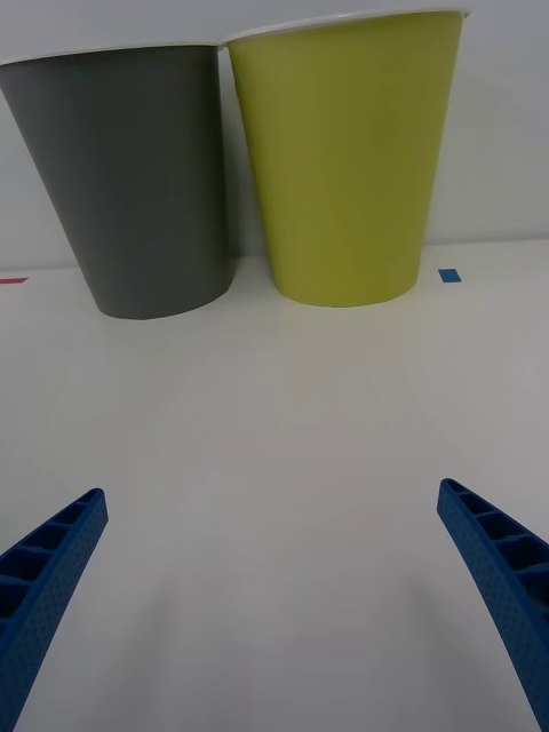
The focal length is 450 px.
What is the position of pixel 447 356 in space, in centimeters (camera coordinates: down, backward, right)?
(-0.8, -35.5, 13.9)

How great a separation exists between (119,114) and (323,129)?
16.0 cm

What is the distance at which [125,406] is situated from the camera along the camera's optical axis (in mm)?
337

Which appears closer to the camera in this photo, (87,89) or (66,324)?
(87,89)

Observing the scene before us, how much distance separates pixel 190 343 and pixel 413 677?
0.31 meters

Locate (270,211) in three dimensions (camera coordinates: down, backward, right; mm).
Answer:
(-148, -425, -2)

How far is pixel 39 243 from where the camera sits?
0.62 m

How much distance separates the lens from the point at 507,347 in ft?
1.17

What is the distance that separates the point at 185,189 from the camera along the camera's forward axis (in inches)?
16.08

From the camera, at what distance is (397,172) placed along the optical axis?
14.70 inches

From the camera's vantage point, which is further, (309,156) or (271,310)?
(271,310)

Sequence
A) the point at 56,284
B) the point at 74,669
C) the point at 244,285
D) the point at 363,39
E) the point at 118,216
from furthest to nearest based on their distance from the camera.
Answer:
1. the point at 56,284
2. the point at 244,285
3. the point at 118,216
4. the point at 363,39
5. the point at 74,669

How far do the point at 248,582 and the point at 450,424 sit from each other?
16.1 centimetres

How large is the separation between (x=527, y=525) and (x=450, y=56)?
343mm

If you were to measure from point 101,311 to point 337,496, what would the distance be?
0.36m

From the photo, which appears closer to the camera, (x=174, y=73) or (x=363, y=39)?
(x=363, y=39)

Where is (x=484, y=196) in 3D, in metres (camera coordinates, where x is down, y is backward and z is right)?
(-0.206, -0.535, 0.254)

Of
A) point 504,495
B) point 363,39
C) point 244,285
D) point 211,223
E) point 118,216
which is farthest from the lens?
point 244,285

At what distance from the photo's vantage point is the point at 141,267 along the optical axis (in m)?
0.43

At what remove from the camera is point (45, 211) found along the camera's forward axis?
0.59m

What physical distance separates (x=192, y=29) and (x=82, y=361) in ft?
1.19

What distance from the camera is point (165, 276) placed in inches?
17.38

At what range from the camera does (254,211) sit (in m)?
0.56
